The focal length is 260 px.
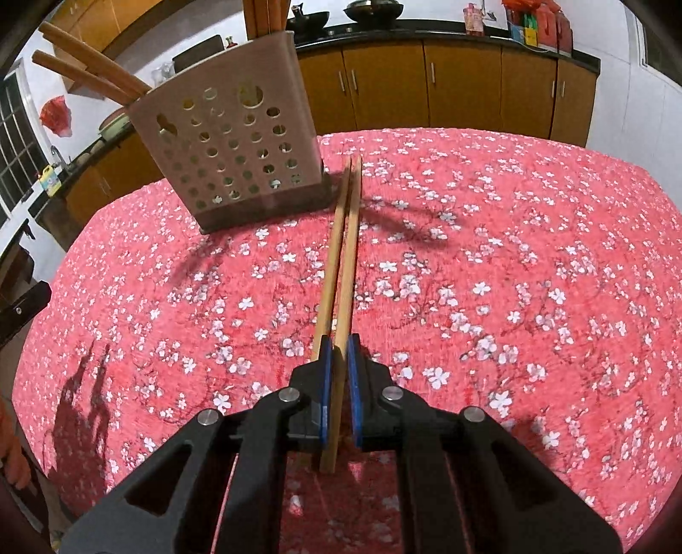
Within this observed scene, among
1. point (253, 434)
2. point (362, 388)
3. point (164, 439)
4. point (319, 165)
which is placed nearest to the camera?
point (253, 434)

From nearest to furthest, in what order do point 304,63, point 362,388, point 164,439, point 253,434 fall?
point 253,434
point 362,388
point 164,439
point 304,63

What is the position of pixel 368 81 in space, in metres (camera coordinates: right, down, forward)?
(0.133, -0.928, 0.994)

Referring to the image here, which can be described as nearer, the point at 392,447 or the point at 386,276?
the point at 392,447

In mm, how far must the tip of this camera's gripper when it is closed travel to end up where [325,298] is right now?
36

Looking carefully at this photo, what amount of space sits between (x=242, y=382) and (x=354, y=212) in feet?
0.47

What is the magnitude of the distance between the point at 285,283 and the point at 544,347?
163 millimetres

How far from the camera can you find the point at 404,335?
134mm

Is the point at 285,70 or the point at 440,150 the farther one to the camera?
the point at 440,150

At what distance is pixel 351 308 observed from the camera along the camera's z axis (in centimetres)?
14.9

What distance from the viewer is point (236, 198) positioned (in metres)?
0.20

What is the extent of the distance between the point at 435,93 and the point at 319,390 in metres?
1.41

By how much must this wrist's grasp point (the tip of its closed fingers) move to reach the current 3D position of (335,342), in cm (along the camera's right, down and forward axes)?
(-0.4, -0.3, 0.4)

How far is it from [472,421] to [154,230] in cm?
34.8

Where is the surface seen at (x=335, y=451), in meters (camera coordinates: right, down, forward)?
(-0.002, 0.078, 0.099)

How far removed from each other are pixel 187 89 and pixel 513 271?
244mm

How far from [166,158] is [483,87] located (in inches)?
56.81

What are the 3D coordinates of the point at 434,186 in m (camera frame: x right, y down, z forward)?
(0.082, -0.079, 0.209)

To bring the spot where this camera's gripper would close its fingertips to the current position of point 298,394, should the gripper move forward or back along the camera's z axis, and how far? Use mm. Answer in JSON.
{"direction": "back", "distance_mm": 51}

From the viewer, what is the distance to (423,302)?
14.3 centimetres

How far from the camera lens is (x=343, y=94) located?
105.7 centimetres

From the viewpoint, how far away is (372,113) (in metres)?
1.13

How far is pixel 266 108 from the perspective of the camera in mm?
143

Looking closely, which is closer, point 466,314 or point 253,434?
point 253,434

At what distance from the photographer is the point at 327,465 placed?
9.6 cm

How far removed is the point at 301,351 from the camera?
0.14 m

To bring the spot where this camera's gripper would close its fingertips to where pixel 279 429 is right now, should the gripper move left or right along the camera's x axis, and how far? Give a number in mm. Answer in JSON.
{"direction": "left", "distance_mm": 18}
